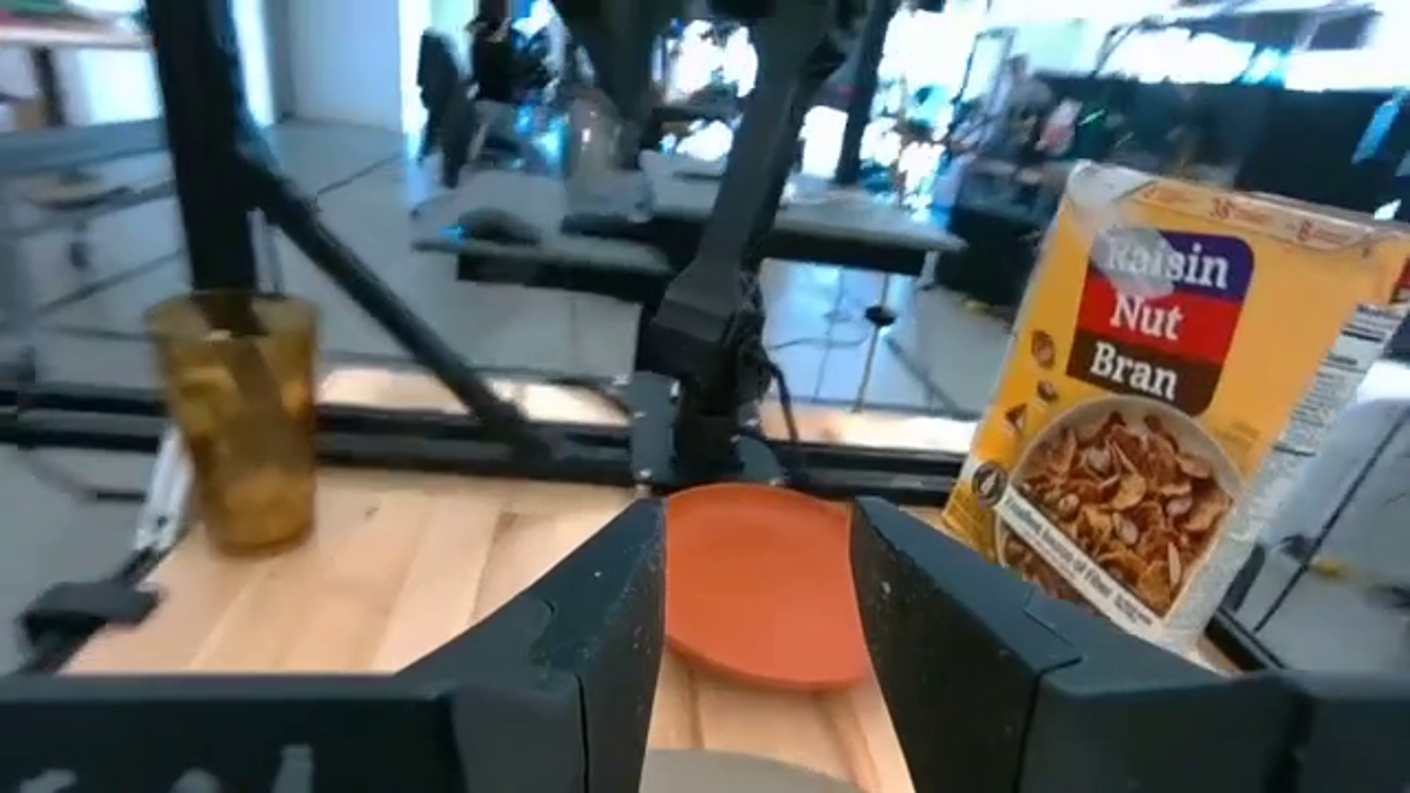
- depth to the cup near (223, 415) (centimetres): 42.1
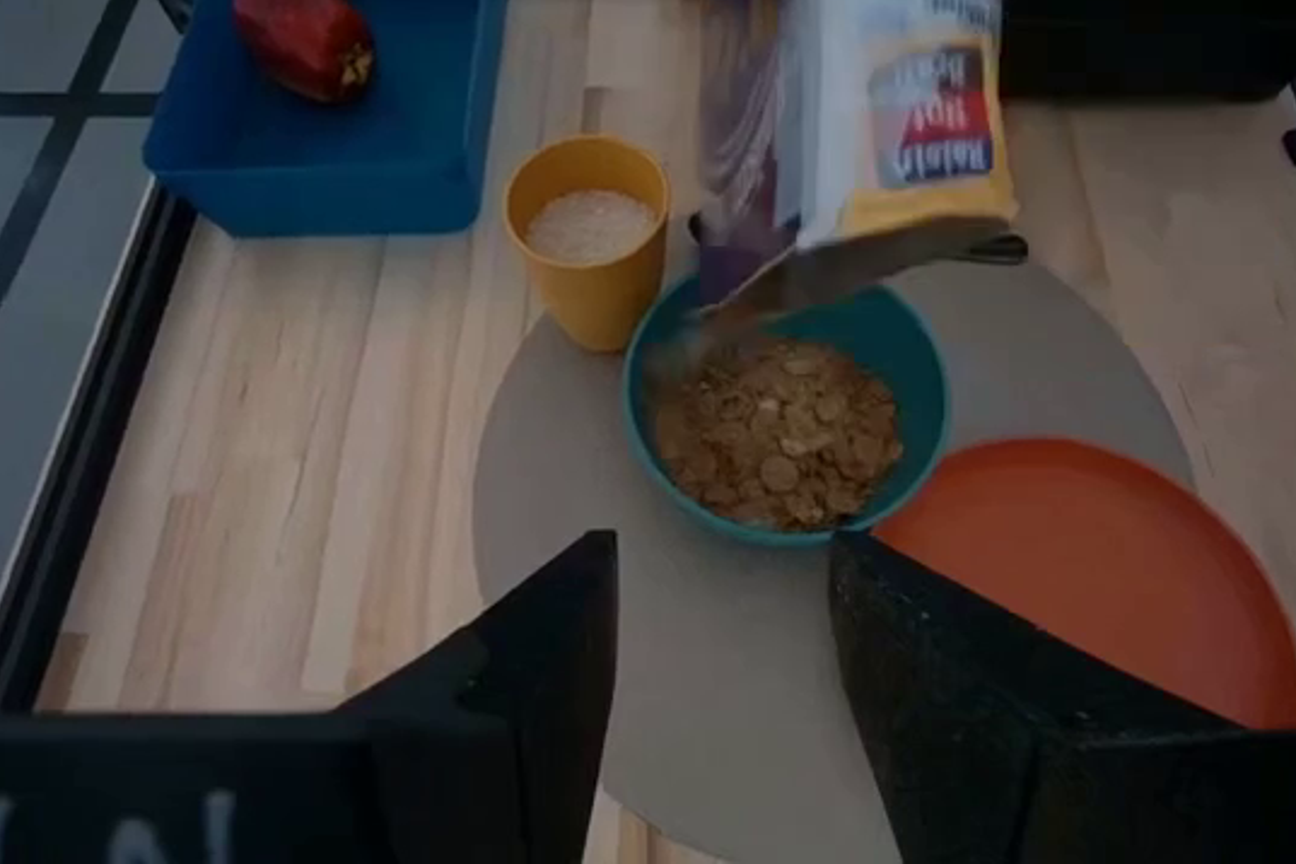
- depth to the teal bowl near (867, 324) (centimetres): 39.4
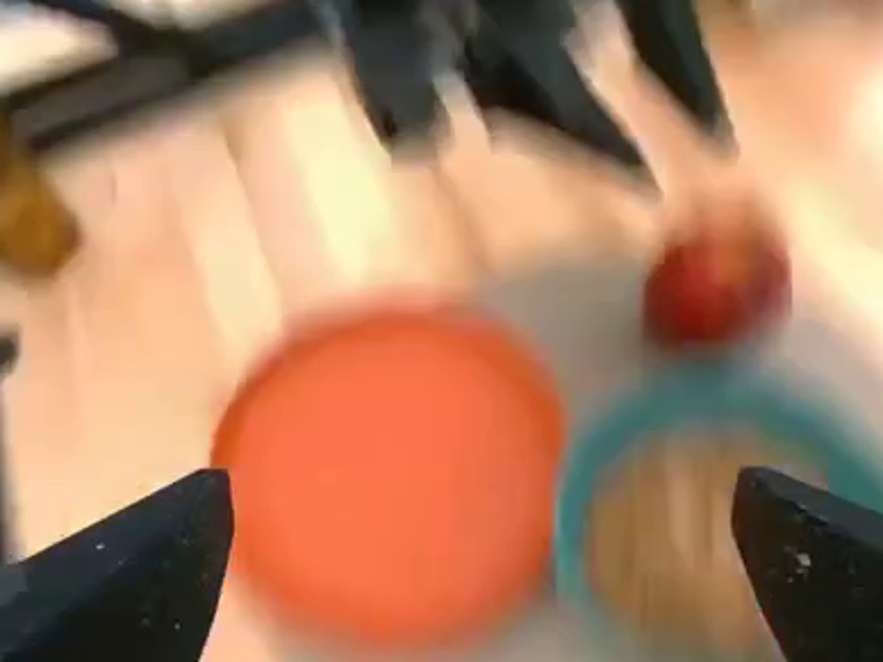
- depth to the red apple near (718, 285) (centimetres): 36.1
